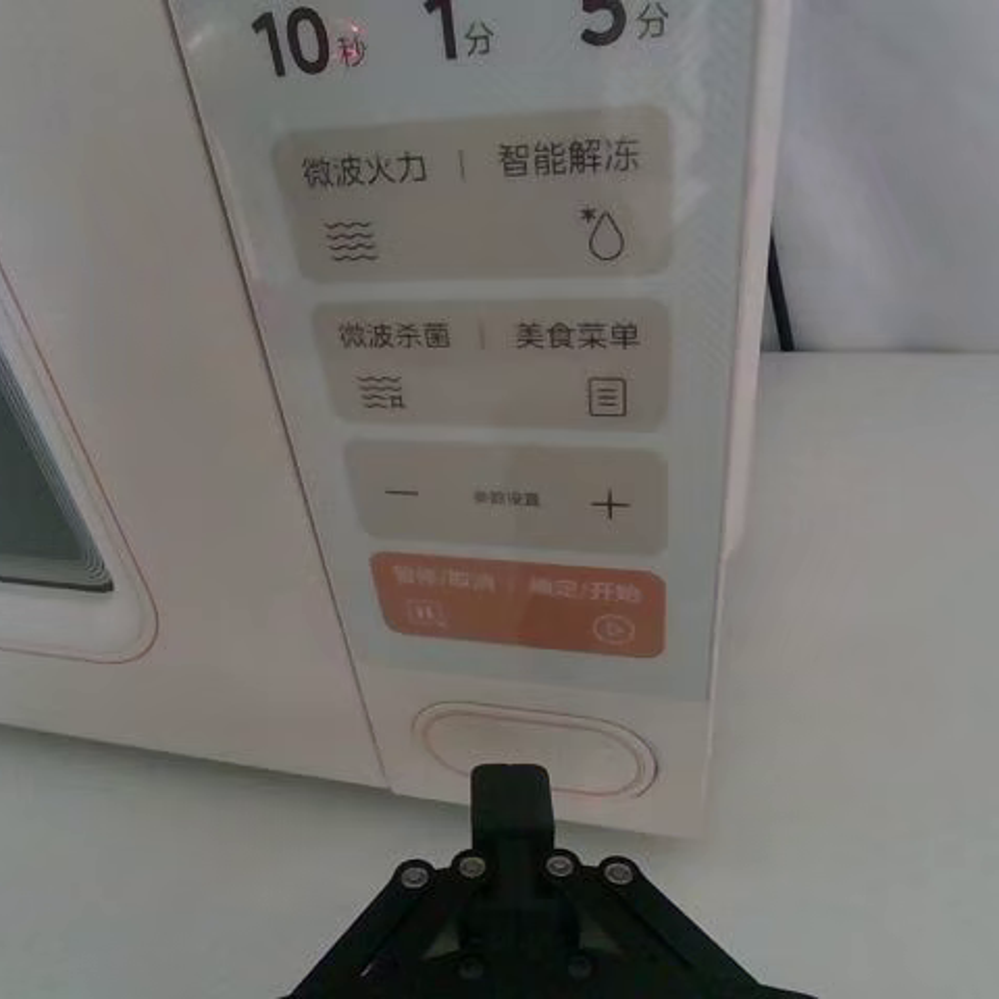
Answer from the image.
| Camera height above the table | 0.207 m |
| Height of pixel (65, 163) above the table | 0.177 m |
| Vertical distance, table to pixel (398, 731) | 0.045 m |
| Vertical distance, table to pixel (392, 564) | 0.099 m |
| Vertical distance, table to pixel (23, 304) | 0.153 m |
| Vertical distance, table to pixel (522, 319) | 0.151 m |
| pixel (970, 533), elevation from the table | 0.000 m |
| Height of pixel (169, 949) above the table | 0.000 m |
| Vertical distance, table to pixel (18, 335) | 0.146 m |
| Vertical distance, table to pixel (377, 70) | 0.187 m |
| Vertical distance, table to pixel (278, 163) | 0.176 m |
